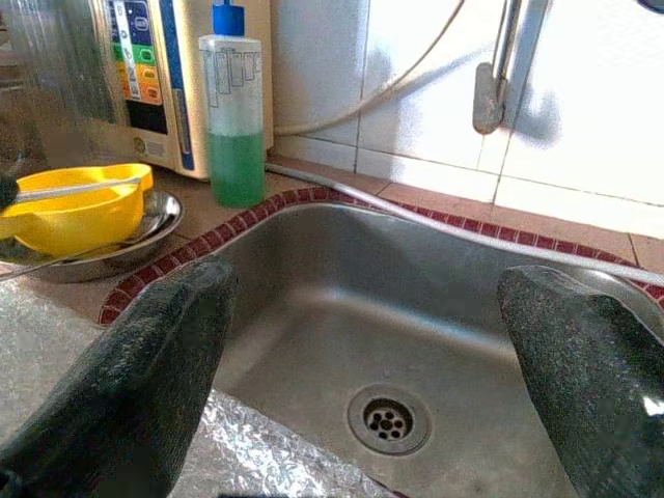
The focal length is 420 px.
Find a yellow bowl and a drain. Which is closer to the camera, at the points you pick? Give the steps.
Yellow bowl: pixel (75, 223), depth ≈ 31.9 cm
Drain: pixel (388, 420), depth ≈ 43.9 cm
Comparison: 31.9 < 43.9
Closer to the camera: yellow bowl
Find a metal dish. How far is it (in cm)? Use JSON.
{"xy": [164, 208], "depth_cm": 39.4}
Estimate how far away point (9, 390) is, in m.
0.220
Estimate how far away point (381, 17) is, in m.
0.496
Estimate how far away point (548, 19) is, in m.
0.425
